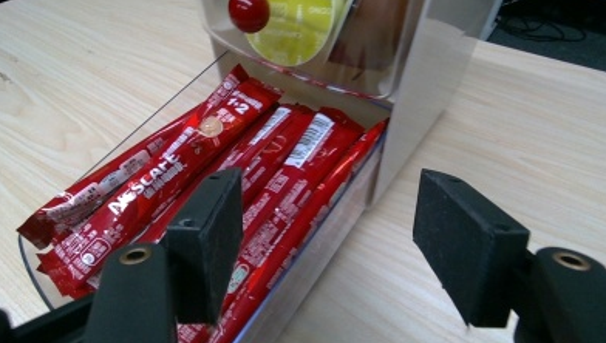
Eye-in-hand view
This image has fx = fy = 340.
Question: How far from the camera would you say point [396, 110] is?
Answer: 15.5 cm

Question: Tell me the distance from the viewpoint to the capsule located at [302, 17].
Answer: 14.9 cm

Question: What depth would a depth sensor at the camera report for the red knob located at [248, 10]?
Answer: 13.2 cm

Question: How far is point [415, 158] located from the red knob located at [248, 10]?
Answer: 18.2 cm

Question: I'd like to know which is nearer the camera: point [147, 62] or the tray wall located at [333, 220].
Answer: the tray wall located at [333, 220]

Question: distance from camera to point [365, 166]?
Answer: 16.5 cm

